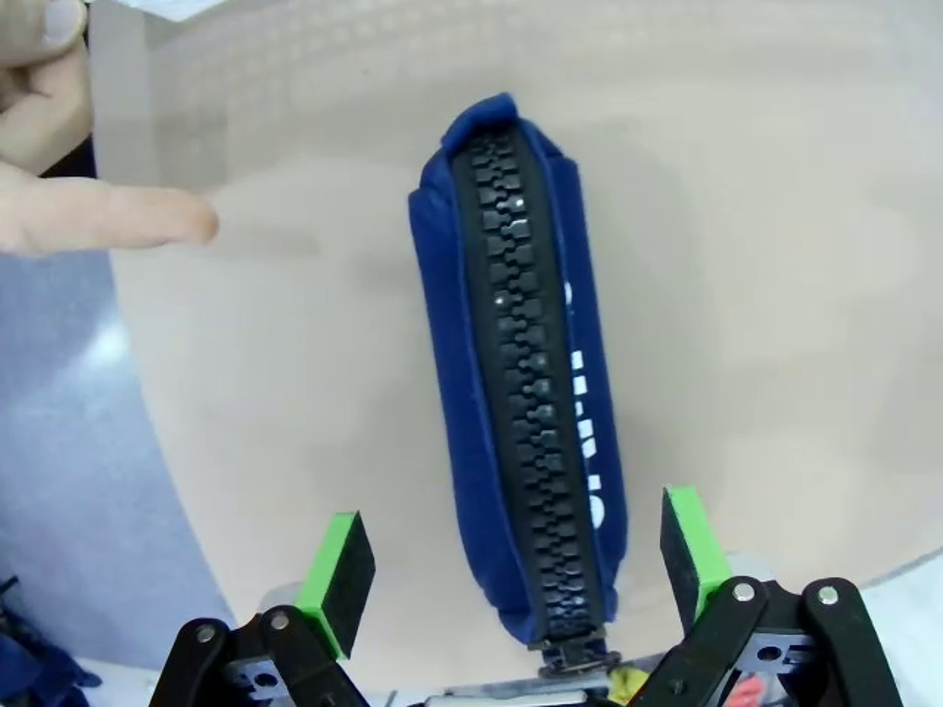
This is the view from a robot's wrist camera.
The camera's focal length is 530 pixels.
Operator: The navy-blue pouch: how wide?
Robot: 77 mm
